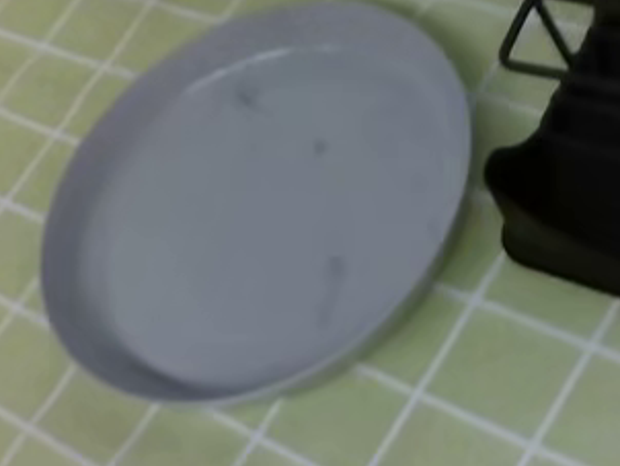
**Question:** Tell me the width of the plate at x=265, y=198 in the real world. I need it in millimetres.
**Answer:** The physical width of the plate at x=265, y=198 comes out to 186 mm.

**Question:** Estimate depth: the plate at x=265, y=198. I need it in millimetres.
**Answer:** The plate at x=265, y=198 has a depth from the camera of 496 mm.

